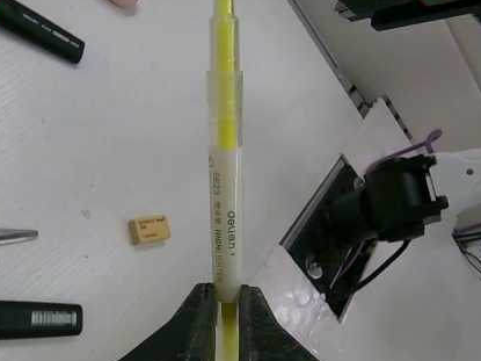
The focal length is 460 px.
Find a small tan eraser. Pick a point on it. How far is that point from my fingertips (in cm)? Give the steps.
Where the fingertips would meet: at (231, 294), depth ≈ 14.9 cm
Small tan eraser: at (148, 229), depth ≈ 39.8 cm
Ahead = object depth − fingertip depth = 39.8 − 14.9 = 24.9 cm
Right of the fingertips ≈ -8.2 cm
Down from the fingertips ≈ -2.9 cm
Total distance = √(ahead² + right² + down²) = √(24.9² + (-8.2)² + (-2.9)²) = 26.4 cm
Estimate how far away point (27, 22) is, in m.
0.36
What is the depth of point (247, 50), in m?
0.57
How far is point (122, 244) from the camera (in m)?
0.39
